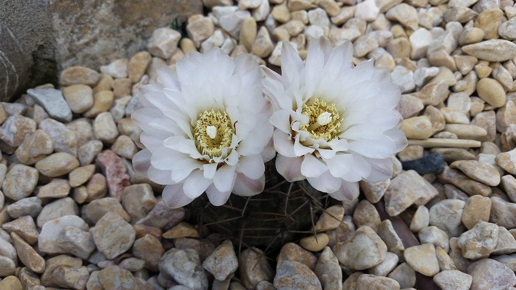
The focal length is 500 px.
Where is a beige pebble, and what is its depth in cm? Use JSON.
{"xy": [422, 259], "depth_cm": 21.9}
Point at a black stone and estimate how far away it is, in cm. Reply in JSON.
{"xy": [426, 164], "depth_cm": 25.5}
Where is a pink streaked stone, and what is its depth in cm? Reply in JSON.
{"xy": [113, 173], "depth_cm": 25.9}
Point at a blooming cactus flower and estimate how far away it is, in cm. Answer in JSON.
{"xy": [333, 119], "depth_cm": 19.3}
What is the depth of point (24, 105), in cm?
26.5
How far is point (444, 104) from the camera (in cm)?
28.3
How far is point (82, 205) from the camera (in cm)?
25.5
